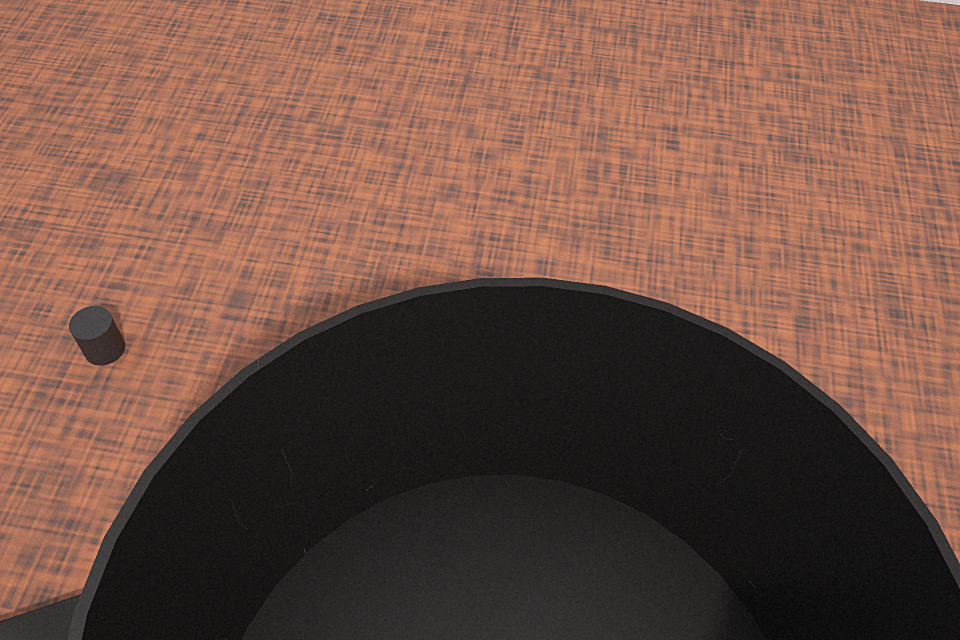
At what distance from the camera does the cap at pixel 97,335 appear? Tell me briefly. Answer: Maybe 0.356 m.
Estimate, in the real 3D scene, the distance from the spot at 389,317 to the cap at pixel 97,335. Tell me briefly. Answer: Roughly 0.160 m in a straight line.
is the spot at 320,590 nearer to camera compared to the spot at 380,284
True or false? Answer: True
